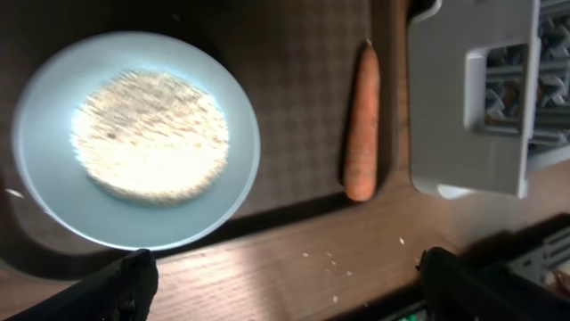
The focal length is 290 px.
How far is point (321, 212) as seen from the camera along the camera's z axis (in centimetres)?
25.3

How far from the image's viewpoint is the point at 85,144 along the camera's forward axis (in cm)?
17.5

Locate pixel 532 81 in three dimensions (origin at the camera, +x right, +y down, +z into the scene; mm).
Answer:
(159, -52, 186)

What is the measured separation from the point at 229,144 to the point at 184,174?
0.04 metres

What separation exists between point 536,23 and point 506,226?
29.2 centimetres

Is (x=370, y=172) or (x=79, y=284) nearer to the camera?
(x=79, y=284)

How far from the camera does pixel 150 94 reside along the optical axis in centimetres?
18.3

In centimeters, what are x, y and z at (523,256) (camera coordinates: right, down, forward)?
(29.1, 11.7, 35.2)

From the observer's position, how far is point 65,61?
5.49 inches

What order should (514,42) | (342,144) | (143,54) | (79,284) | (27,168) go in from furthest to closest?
(342,144) → (514,42) → (143,54) → (27,168) → (79,284)

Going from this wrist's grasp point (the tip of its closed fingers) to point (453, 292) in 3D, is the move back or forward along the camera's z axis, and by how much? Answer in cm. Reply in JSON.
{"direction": "back", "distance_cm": 2.0}

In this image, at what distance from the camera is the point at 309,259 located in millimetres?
270

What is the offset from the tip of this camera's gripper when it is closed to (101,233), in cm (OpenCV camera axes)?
(-10.2, 0.6, 6.4)

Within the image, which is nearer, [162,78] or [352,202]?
[162,78]

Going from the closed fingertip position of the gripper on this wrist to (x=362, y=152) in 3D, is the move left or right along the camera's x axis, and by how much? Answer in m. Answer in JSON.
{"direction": "right", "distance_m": 0.062}

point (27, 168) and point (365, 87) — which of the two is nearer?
point (27, 168)

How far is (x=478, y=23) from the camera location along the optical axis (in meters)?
0.21

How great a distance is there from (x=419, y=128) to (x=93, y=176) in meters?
0.27

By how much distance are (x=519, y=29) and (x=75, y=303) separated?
259mm

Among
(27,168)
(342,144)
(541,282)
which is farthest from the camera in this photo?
(541,282)

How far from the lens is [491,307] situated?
62 mm

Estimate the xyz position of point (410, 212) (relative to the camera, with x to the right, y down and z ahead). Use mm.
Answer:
(131, 55, 307)

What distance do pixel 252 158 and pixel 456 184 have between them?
182mm

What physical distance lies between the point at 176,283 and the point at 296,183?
125mm

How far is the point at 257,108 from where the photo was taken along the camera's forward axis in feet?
0.73

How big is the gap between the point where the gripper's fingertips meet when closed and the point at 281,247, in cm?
16.7

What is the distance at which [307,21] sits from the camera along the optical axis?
22.3 cm
